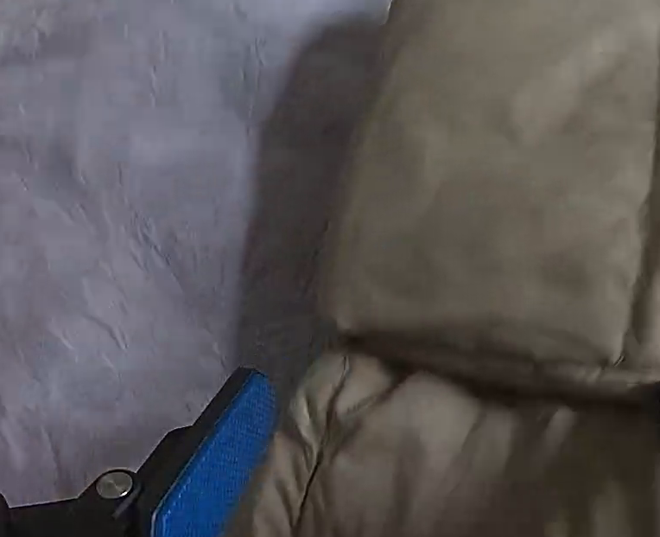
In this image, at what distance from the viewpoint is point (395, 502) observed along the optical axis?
120 mm

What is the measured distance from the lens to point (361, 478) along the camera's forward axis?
12.5 centimetres

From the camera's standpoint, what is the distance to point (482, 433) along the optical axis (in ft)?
0.395

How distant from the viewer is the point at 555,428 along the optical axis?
0.115 m

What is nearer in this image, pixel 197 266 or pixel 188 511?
pixel 188 511

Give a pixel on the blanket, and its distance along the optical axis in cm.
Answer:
(28, 113), 24.6 cm

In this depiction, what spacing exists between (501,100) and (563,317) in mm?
62

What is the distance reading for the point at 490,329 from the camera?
0.119 m

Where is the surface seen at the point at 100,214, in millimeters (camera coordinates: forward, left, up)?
(201, 94, 19)

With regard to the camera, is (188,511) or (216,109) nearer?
(188,511)

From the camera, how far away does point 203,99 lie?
0.713 ft

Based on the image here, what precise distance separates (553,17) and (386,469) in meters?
0.137

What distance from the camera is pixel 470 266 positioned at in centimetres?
12.5

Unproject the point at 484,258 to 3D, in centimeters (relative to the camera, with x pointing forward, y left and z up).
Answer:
(12.4, -3.7, 0.2)

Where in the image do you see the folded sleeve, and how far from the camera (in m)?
(548, 174), 0.124 m

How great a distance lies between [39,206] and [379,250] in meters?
0.165

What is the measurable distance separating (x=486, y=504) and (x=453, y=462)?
0.013m

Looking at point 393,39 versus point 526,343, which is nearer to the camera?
point 526,343

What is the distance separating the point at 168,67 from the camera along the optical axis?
0.764ft
